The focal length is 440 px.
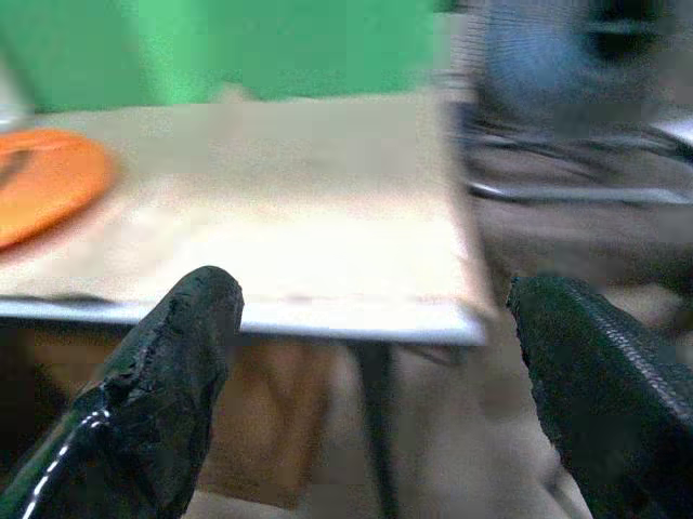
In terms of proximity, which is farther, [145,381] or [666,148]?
[666,148]

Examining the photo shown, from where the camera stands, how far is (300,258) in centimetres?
33.9

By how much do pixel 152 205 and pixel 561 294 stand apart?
397mm

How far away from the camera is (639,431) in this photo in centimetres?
6.2

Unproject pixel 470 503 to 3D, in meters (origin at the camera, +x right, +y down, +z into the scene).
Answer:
(0.233, 0.466, 0.820)

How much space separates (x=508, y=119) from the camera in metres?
0.853

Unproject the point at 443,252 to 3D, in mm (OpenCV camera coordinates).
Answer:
(72, -1, 328)

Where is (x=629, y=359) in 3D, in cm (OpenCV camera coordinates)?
(4.2, 1.5, 6.4)

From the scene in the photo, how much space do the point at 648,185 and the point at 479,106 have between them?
355 mm

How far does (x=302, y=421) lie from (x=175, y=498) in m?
0.769

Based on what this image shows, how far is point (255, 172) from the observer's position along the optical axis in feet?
1.453

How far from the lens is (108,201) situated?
0.418 meters

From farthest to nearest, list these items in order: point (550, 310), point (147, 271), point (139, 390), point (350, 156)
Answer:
point (350, 156) → point (147, 271) → point (550, 310) → point (139, 390)

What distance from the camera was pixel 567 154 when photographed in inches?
35.48

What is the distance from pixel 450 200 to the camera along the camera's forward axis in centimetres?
37.5

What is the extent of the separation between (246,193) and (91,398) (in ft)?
1.218

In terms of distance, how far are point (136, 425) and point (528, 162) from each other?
37.58 inches

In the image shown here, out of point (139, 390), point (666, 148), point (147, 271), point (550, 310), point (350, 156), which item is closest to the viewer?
point (139, 390)

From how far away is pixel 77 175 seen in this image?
0.417 meters

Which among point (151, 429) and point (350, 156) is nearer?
point (151, 429)

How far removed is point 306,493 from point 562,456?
903 millimetres

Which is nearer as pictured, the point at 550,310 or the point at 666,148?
the point at 550,310

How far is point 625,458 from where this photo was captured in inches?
2.56
